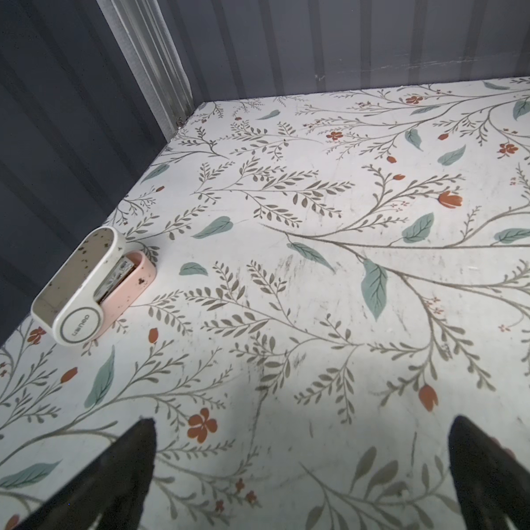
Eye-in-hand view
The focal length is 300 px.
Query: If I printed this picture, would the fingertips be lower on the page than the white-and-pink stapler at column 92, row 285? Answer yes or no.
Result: yes
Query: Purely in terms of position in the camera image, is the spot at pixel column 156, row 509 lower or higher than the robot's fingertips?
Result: lower
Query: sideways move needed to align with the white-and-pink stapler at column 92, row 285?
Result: left by 118 mm
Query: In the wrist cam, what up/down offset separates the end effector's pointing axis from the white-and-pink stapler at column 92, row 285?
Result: up by 2 mm
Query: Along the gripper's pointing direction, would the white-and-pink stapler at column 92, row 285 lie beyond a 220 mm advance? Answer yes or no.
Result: no
